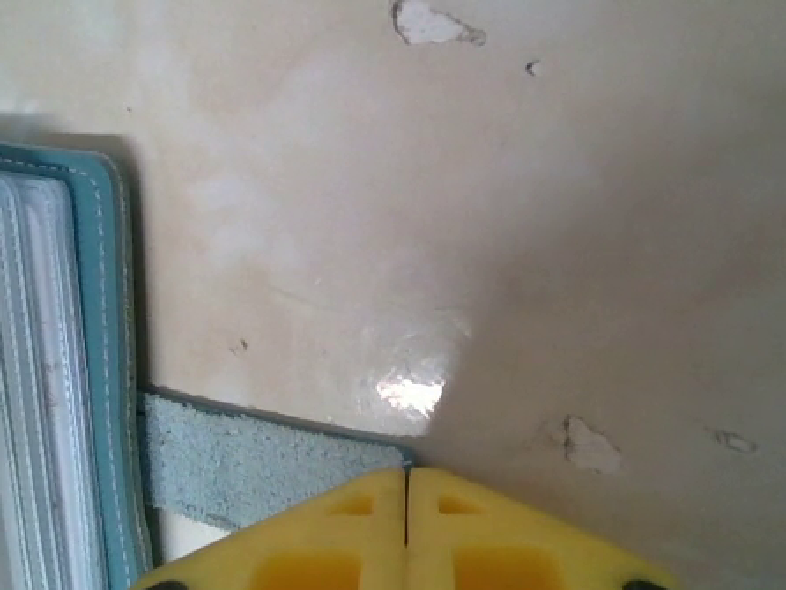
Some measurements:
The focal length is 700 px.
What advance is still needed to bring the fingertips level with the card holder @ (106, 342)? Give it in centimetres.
2.4 centimetres

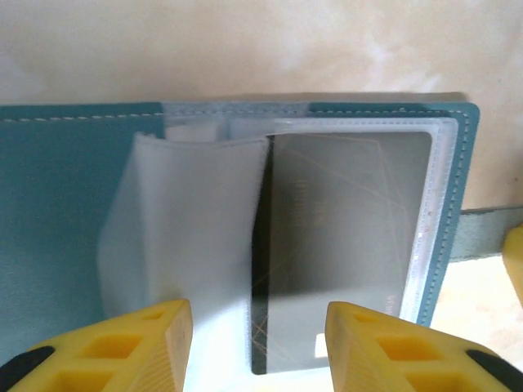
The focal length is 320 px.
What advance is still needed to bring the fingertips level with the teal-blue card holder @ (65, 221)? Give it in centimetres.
1.1 centimetres

